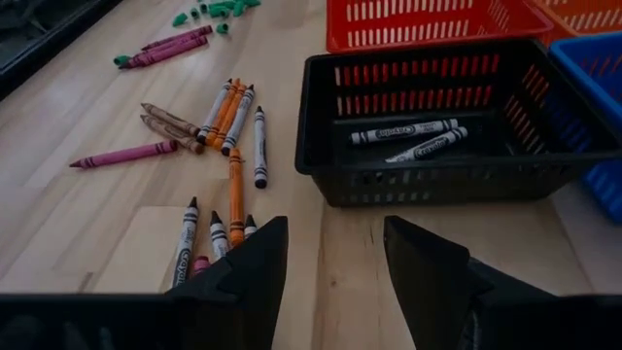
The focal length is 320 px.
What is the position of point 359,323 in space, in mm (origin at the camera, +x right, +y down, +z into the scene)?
(23, 74, 159)

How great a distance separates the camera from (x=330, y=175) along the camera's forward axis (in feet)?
0.53

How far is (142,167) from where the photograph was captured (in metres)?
0.26

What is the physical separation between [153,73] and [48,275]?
9.58 inches

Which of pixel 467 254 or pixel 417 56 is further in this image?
pixel 417 56

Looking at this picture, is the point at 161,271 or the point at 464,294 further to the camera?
the point at 161,271

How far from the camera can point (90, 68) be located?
388 mm

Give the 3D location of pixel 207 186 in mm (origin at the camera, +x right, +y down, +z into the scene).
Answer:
(-79, 6, 234)

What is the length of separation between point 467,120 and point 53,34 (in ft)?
1.78

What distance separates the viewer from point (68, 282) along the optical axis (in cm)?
19.5

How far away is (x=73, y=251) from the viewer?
0.691 feet

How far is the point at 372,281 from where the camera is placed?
17.2cm

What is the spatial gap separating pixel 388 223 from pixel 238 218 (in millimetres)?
126

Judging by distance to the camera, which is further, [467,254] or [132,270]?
[132,270]

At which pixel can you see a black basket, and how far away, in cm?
[428,117], 24.7 cm

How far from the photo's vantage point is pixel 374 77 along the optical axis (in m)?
0.23

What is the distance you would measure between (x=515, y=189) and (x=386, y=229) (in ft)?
0.38

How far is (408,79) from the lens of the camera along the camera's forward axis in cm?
23.2
